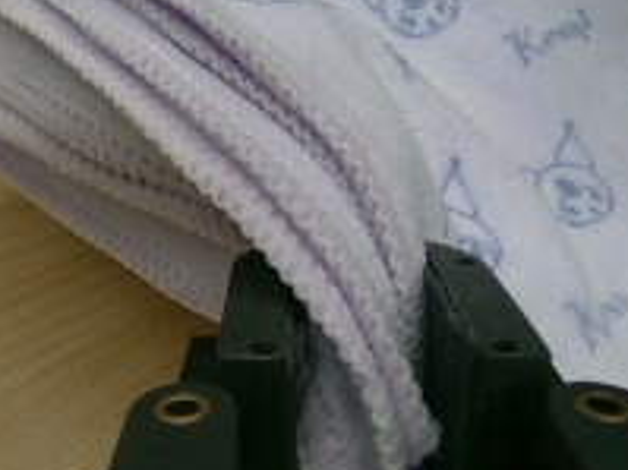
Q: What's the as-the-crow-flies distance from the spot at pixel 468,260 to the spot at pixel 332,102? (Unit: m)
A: 0.03 m
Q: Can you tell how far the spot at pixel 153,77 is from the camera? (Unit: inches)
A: 4 in
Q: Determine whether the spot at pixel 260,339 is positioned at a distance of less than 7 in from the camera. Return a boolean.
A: true
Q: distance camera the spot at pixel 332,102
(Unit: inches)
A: 4 in
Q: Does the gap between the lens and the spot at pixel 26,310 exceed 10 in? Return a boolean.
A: false
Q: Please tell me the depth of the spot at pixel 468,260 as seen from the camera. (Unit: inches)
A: 4 in
